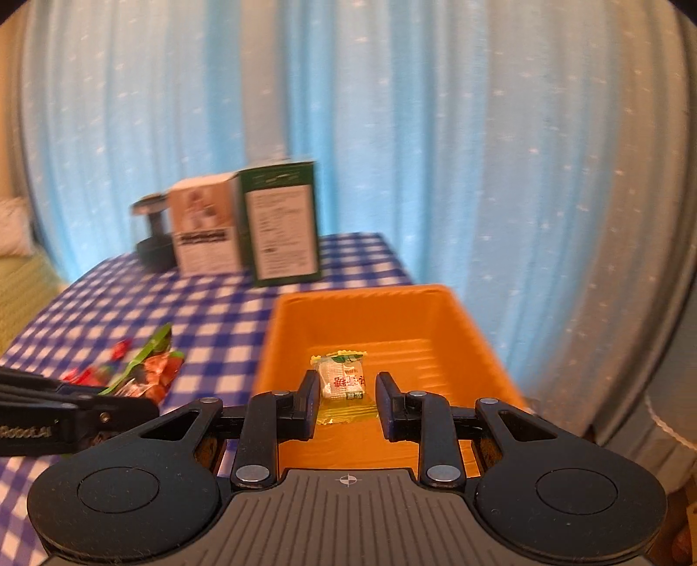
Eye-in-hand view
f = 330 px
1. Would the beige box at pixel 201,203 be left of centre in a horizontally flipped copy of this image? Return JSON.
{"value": "no"}
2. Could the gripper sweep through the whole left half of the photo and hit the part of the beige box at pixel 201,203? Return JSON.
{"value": "yes"}
